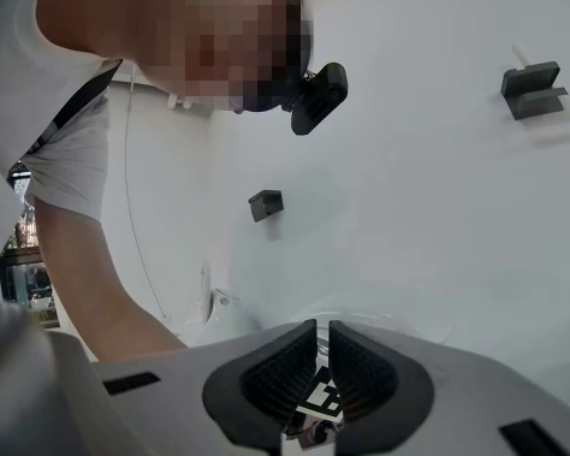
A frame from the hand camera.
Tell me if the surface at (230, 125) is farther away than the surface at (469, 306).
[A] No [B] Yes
[B]
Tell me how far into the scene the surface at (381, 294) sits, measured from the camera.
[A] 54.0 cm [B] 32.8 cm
[A]
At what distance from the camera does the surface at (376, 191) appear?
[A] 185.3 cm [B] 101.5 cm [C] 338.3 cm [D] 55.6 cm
[D]
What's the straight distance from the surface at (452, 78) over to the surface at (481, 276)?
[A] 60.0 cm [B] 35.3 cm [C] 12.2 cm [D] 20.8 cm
[A]
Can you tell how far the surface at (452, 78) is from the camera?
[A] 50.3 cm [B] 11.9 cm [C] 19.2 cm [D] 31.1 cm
[D]
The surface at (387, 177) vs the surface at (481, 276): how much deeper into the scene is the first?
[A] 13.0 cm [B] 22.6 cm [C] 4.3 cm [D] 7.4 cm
[B]
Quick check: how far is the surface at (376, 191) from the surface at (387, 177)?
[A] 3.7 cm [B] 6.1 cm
[B]
